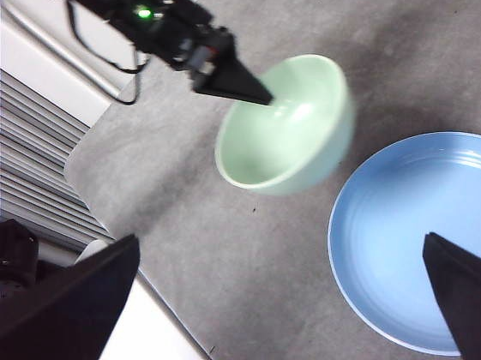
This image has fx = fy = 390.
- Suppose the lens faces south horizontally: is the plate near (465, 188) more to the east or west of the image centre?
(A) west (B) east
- (A) west
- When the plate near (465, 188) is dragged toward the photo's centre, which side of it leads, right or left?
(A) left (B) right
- (A) left
